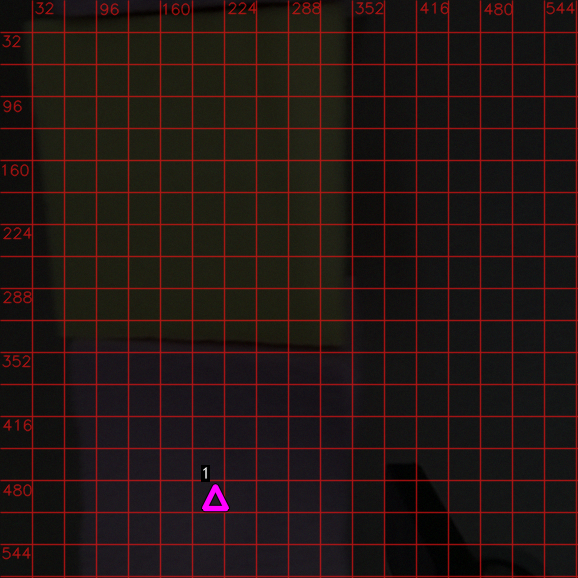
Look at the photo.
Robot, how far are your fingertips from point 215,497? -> around 0.9 inches
